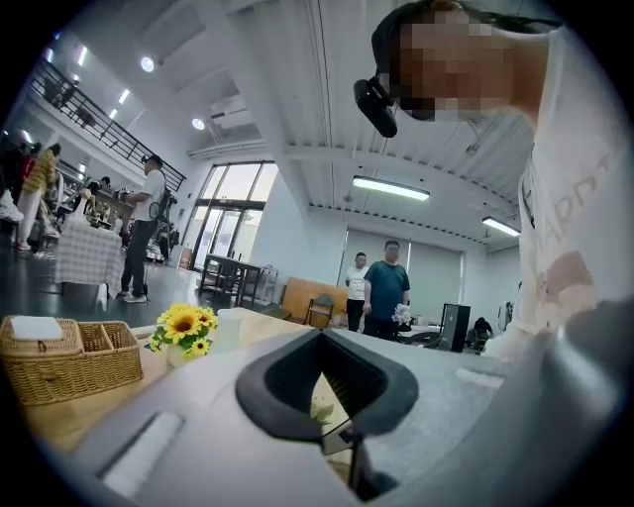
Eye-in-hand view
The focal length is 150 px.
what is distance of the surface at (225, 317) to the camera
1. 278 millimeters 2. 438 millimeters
1
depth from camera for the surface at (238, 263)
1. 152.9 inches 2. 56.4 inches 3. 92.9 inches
3
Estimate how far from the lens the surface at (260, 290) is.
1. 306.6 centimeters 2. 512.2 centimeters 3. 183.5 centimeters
1
